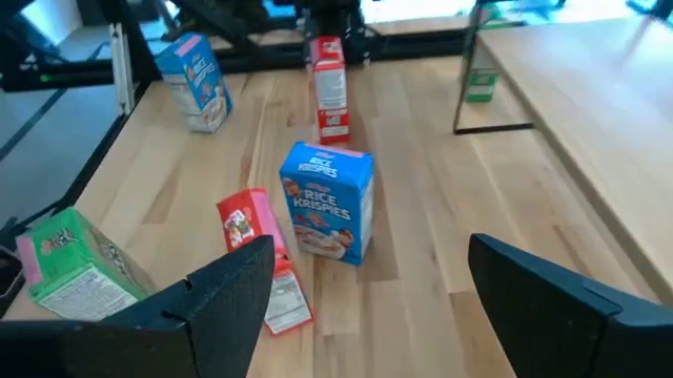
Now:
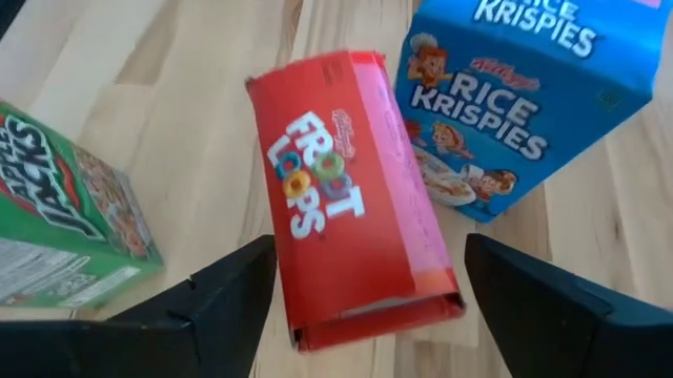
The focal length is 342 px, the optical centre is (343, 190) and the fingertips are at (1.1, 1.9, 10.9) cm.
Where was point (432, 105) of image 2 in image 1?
[302, 204]
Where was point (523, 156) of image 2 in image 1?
[345, 219]
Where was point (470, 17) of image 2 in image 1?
[296, 170]
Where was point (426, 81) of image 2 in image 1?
[295, 195]
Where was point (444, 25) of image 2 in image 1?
[289, 173]
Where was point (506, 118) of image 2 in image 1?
[329, 204]
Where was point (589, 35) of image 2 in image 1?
[335, 171]
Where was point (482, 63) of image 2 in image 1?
[309, 184]
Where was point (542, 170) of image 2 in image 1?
[355, 224]
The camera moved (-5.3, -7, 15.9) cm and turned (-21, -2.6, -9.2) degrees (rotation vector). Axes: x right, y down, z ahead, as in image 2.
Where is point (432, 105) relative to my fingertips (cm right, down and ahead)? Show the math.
Match in image 1: (302, 204)
Lens distortion: small
Corrected for the turn = (302, 204) rotated by (21, 2.6, 9.2) degrees = (325, 69)
Shift in x = 325 - 432 = -107 px
Pixels from centre = 325 - 343 = -18 px
Depth = (focal length * move right - pixels from centre * move ahead) / shift = (342 * (-5.3) - (-18) * 15.9) / (-107) = (-1812.6 - (-286.2)) / (-107) = -1526.4 / (-107) = 14.3 cm
Right of the camera = (x - centre x) * depth / focal length = (432 - 343) * 14.3 / 342 = 3.7 cm
Down from the camera = (y - centre y) * depth / focal length = (105 - 190) * 14.3 / 342 = -3.6 cm
From the fingertips = (right, down, depth) - fingertips = (3.7, -3.6, 14.3) - (1.1, 1.9, 10.9) = (2.6, -5.5, 3.4) cm
If I closed now, would that point be between the fingertips? no
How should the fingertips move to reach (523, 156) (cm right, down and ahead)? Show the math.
Match in image 1: (345, 219)
Lens distortion: small
Corrected for the turn = (345, 219) rotated by (21, 2.6, 9.2) degrees = (367, 93)
Shift in x = 367 - 523 = -156 px
Pixels from centre = 367 - 343 = 24 px
Depth = (focal length * move right - pixels from centre * move ahead) / shift = (342 * (-5.3) - 24 * 15.9) / (-156) = (-1812.6 - 381.6) / (-156) = -2194.2 / (-156) = 14.1 cm
Right of the camera = (x - centre x) * depth / focal length = (523 - 343) * 14.1 / 342 = 7.4 cm
Down from the camera = (y - centre y) * depth / focal length = (156 - 190) * 14.1 / 342 = -1.4 cm
From the fingertips = (right, down, depth) - fingertips = (7.4, -1.4, 14.1) - (1.1, 1.9, 10.9) = (6.3, -3.3, 3.2) cm
If I closed now, would that point be between the fingertips? no
